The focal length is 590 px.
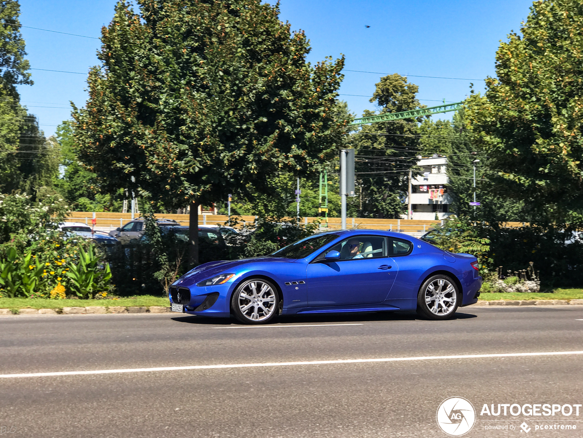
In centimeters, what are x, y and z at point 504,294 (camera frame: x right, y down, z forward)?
(559, 199, 1561)

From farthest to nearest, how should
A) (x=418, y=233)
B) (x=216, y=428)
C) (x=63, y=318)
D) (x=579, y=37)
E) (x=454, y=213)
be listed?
(x=418, y=233) → (x=454, y=213) → (x=579, y=37) → (x=63, y=318) → (x=216, y=428)

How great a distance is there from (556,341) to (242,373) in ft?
16.4

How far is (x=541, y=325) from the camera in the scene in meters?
10.3

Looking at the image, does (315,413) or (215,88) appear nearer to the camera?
(315,413)

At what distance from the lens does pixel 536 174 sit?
55.9ft

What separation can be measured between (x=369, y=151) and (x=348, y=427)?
68.1m

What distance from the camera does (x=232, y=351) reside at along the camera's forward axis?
23.9 ft

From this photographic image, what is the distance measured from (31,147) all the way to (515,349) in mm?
58691

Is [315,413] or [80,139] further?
[80,139]

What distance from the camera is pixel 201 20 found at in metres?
13.9

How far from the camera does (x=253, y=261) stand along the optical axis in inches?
384

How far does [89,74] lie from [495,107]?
1129 cm

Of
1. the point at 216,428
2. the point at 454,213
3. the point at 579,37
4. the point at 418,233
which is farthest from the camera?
the point at 418,233

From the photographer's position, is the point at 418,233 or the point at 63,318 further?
the point at 418,233

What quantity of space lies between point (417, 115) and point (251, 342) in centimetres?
5859

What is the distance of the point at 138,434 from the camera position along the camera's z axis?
14.0 ft

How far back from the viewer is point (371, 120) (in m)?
66.3

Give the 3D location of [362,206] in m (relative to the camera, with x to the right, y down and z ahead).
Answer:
(9.22, -1.60, 76.94)

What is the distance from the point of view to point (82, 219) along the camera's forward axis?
153 feet

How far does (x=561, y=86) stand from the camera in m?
16.2

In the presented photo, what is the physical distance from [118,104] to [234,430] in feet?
35.2

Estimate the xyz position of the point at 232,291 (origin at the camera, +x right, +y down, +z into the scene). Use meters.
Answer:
(-0.93, 1.14, 9.40)
